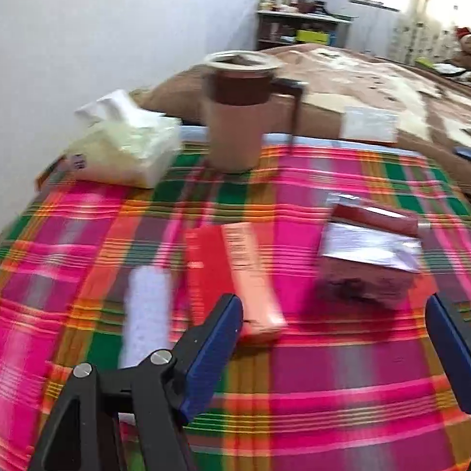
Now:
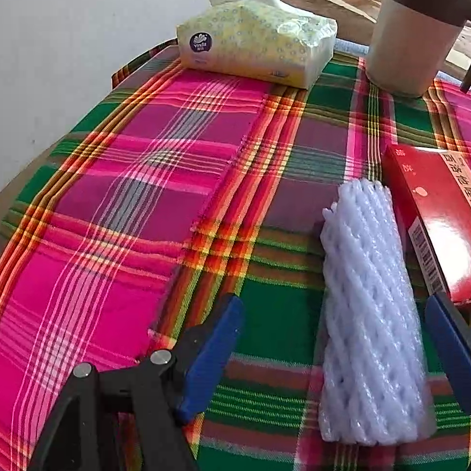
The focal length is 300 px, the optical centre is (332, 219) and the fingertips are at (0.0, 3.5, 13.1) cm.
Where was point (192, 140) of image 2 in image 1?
[72, 245]
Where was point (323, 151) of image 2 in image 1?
[151, 241]
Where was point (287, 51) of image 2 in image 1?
[130, 163]
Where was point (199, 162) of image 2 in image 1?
[74, 260]
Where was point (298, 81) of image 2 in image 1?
[144, 184]
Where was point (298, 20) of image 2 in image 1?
[138, 133]
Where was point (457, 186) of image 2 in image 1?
[226, 256]
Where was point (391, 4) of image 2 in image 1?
[206, 101]
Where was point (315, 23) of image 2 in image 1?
[152, 131]
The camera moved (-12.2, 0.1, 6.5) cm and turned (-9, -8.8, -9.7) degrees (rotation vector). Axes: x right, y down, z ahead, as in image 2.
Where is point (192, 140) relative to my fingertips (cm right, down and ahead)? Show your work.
Same point in image 1: (72, 245)
Lens distortion: too large to triangulate
Depth by eye ~ 17.5 cm
Right of the camera ~ -9.1 cm
Down from the camera ~ -5.1 cm
From the fingertips = (right, down, depth) - fingertips = (-9.1, -5.1, 17.5) - (0.0, 3.5, 13.1) = (-9.1, -8.6, 4.4) cm
Between the fingers? no
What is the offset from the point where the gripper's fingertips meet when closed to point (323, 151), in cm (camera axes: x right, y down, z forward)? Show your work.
Same point in image 1: (151, 241)
Lens distortion: too large to triangulate
Depth by eye ~ 19.3 cm
Right of the camera = (x - centre x) * depth / focal length = (323 - 332) * 19.3 / 300 = -0.6 cm
Down from the camera = (y - centre y) * depth / focal length = (151 - 219) * 19.3 / 300 = -4.4 cm
From the fingertips = (right, down, depth) - fingertips = (-0.6, -4.4, 19.3) - (0.0, 3.5, 13.1) = (-0.6, -7.9, 6.2) cm
Between the fingers? no
